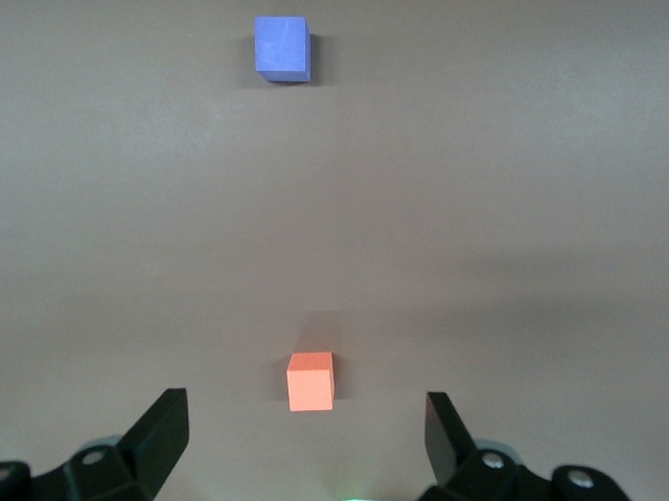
The breadth of the orange block at pixel x=309, y=373 is about 63 mm.
In this photo, of the orange block at pixel x=309, y=373 and the blue block at pixel x=282, y=37, the one closer to the camera is the blue block.
